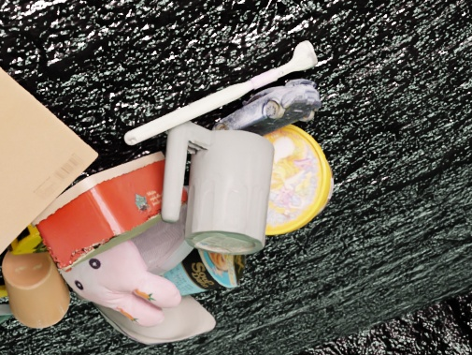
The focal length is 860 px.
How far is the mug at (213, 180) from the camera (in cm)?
83.9
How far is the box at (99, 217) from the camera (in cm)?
83.7
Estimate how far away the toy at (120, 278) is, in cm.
98.8
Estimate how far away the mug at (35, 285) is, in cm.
103.7
